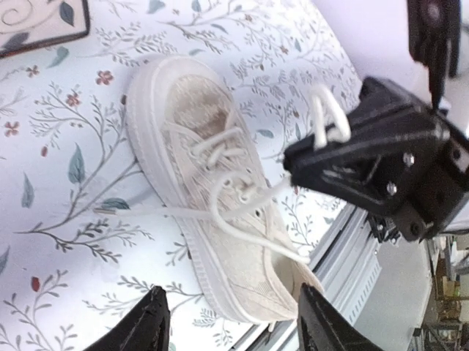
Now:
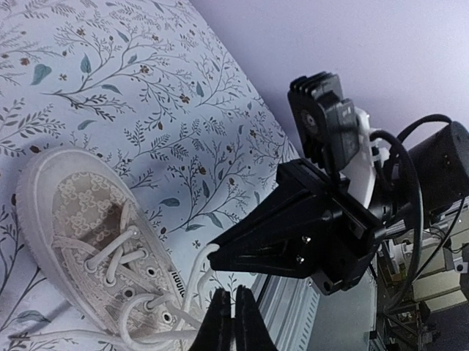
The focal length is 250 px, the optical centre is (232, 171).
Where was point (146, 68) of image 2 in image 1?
[250, 17]
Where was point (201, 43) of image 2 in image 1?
[299, 6]
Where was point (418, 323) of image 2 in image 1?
[456, 345]
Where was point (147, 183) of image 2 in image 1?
[247, 112]
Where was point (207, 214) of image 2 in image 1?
hidden
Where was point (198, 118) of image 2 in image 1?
[295, 68]
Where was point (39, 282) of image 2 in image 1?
[132, 174]
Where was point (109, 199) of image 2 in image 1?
[217, 104]
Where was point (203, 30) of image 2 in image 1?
out of view
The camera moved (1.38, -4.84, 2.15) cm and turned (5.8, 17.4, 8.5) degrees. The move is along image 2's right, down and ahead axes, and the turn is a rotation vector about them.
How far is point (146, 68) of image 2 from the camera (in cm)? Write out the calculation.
In image 1: (250, 17)
Lens distortion: too large to triangulate
Depth by eye ≈ 32.0 cm
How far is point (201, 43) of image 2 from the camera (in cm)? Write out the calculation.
In image 1: (299, 6)
Lens distortion: too large to triangulate
Depth by eye ≈ 46.7 cm
